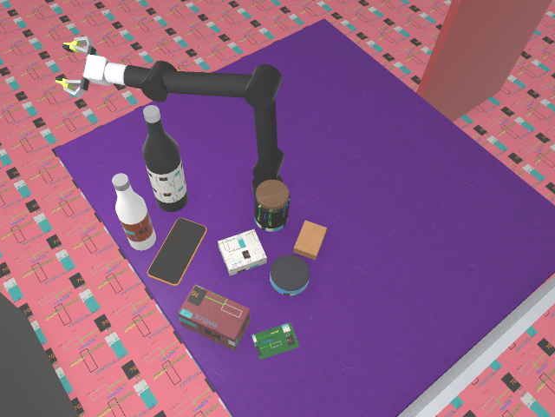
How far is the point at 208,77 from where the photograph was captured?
947mm

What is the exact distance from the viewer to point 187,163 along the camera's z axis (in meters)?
1.241

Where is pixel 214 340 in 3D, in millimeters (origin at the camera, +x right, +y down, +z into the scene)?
(-128, 269, 1001)

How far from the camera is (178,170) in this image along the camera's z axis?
3.467ft

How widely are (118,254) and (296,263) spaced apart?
3.328ft

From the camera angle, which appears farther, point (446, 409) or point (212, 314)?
point (446, 409)

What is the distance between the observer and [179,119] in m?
1.318

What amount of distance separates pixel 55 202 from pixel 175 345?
30.80 inches

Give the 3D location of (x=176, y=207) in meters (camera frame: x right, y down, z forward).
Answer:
(-0.237, -0.003, 1.151)

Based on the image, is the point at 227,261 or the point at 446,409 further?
the point at 446,409

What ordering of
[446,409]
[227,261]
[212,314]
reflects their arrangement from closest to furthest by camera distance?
[212,314], [227,261], [446,409]

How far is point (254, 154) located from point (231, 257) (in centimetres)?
31.5

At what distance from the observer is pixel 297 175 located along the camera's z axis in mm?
1237

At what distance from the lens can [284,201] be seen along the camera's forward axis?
1.064 metres

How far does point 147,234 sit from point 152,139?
21.5 centimetres

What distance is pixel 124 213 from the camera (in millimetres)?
981

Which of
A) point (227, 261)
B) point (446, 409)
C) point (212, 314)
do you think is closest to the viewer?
point (212, 314)

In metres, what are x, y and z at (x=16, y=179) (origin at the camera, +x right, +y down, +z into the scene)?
(-1.072, -0.119, 2.012)

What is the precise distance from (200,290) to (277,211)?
0.775ft

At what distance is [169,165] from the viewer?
1.020 m

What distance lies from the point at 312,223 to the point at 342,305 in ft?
0.650

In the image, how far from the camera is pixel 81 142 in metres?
1.263
